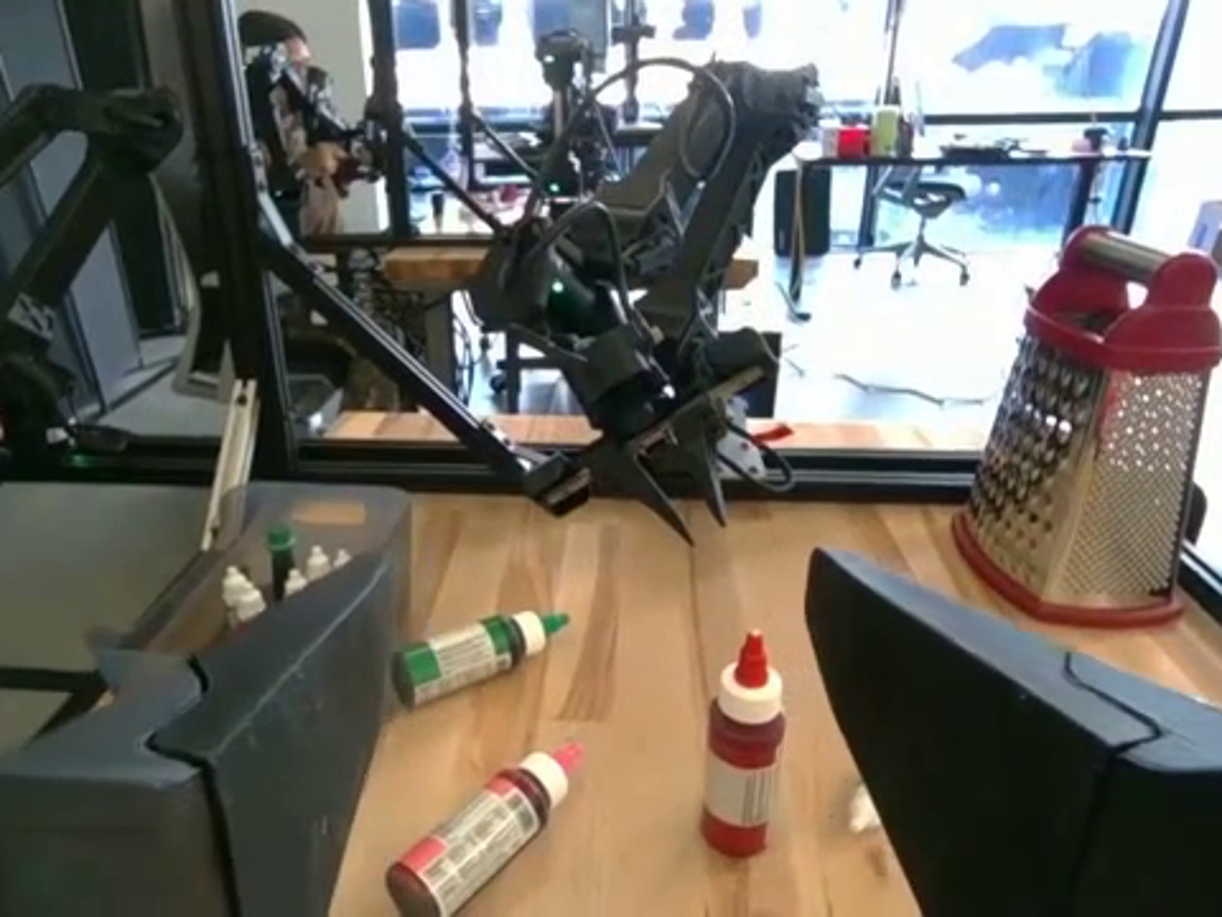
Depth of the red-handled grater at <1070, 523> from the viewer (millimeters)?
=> 540mm
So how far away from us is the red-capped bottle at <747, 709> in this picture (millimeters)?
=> 366mm
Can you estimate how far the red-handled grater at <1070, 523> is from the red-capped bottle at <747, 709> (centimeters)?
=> 31.6cm
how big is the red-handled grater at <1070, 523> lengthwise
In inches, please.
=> 9.9in
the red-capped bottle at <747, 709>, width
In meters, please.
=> 0.030m
